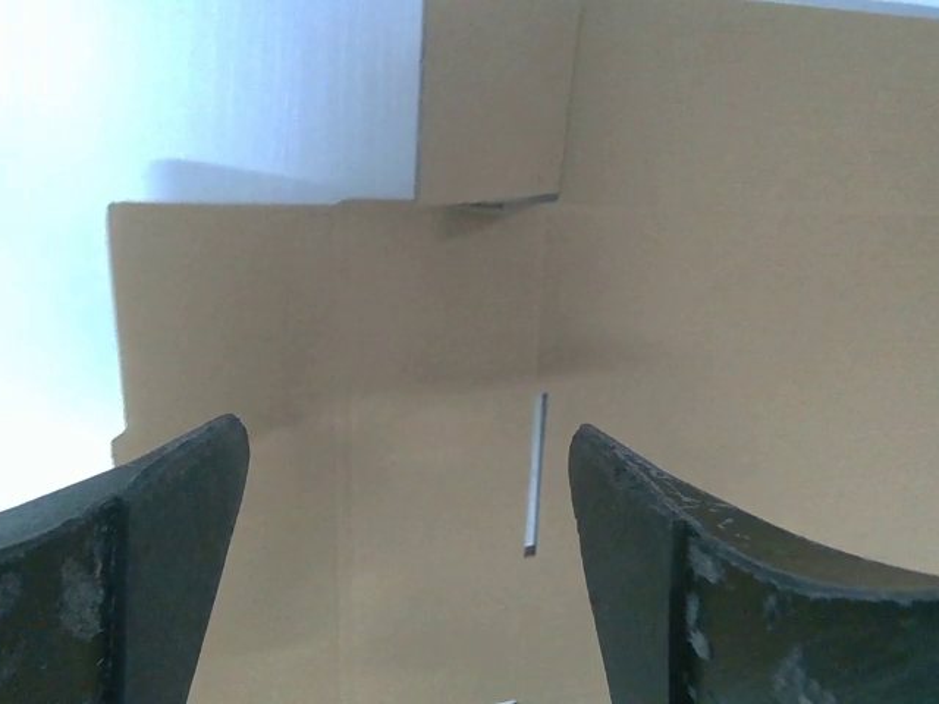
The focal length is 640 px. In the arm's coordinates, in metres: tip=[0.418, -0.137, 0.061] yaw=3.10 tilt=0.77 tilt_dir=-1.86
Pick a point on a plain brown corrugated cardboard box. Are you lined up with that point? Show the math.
Plain brown corrugated cardboard box: pixel (769, 301)
Spot straight below the gripper: (375, 387)
Error right in the image ~ 0.138 m
Error up in the image ~ 0.027 m
Image right, in the arm's axes = (cos(yaw), sin(yaw)) = (cos(3.10), sin(3.10)) = (-0.999, 0.042)
Image up, in the arm's axes = (-sin(yaw), cos(yaw)) = (-0.042, -0.999)
Move = error right * image right + error up * image up = 0.138 * (-0.999, 0.042) + 0.027 * (-0.042, -0.999) = (-0.139, -0.021) m
Target = tip + move = (0.418, -0.137) + (-0.139, -0.021) = (0.279, -0.158) m
Distance to move = sqrt((-0.139)**2 + (-0.021)**2) = 0.141 m
Lined up (within 0.02 m)? 0.141 >= 0.02, so no
